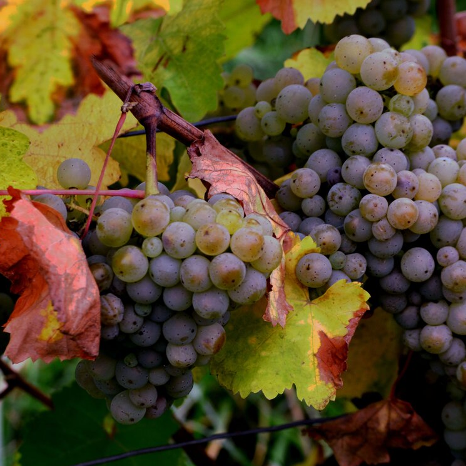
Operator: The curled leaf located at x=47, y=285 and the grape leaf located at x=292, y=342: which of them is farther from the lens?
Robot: the grape leaf
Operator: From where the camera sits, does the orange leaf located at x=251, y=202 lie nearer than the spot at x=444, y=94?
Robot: yep
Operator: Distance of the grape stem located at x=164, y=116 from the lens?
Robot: about 42.2 cm
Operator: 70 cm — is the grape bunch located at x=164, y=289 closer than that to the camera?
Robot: yep
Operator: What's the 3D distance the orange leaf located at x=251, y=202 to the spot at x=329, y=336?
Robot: about 6.6 cm
